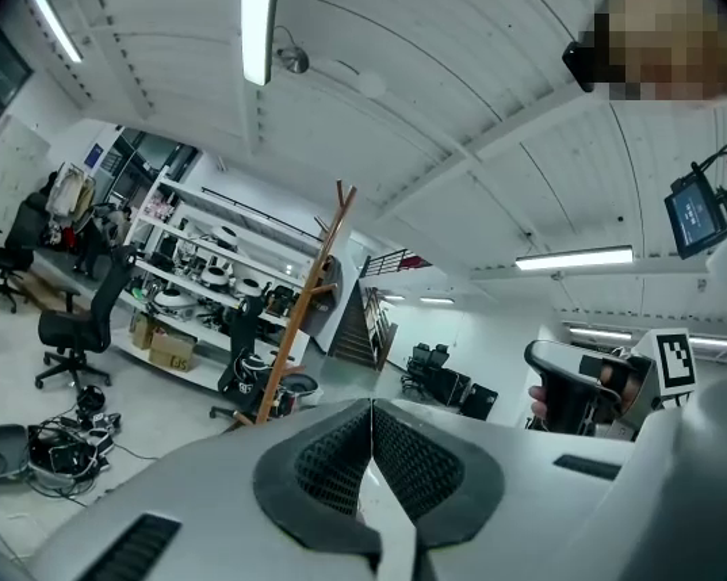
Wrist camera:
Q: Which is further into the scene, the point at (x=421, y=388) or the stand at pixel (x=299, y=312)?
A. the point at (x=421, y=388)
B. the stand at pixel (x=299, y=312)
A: A. the point at (x=421, y=388)
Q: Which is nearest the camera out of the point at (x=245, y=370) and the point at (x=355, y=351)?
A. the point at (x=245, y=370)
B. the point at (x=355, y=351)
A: A. the point at (x=245, y=370)
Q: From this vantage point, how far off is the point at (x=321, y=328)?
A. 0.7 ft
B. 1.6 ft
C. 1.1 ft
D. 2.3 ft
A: D. 2.3 ft
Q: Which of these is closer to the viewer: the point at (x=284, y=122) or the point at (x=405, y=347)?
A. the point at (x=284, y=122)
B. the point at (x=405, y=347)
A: A. the point at (x=284, y=122)
